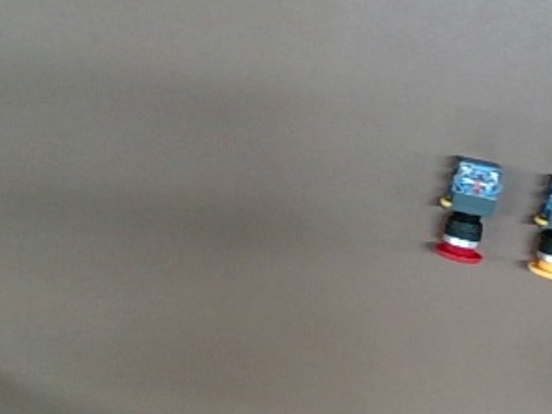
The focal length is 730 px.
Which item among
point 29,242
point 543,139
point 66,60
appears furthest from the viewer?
point 29,242

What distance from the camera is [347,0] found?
527mm

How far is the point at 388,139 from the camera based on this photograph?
21.59 inches

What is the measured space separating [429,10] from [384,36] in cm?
3.8

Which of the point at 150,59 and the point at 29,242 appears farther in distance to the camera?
the point at 29,242

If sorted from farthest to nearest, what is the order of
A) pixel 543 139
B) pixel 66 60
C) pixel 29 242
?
pixel 29 242 > pixel 66 60 > pixel 543 139

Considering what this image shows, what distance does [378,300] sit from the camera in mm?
582

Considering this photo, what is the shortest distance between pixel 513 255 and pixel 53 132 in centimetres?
37.0

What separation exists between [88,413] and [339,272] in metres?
0.247

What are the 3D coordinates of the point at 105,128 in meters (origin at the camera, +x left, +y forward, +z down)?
(0.128, 0.577, -0.060)

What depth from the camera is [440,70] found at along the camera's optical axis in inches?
20.84

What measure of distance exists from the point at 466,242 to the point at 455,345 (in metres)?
0.102

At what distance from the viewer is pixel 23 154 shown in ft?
1.939

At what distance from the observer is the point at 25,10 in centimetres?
56.3

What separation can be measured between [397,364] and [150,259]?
218mm

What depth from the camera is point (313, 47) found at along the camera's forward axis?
1.769ft

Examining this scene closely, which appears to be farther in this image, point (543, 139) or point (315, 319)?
point (315, 319)

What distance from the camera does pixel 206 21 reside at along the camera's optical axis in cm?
54.6

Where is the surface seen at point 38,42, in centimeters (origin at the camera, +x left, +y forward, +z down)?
(17.5, 56.7, -12.3)

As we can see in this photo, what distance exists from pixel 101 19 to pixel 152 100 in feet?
0.223

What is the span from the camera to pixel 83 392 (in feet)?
2.088

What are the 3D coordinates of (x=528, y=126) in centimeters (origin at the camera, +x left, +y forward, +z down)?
(-19.2, 53.0, -6.1)
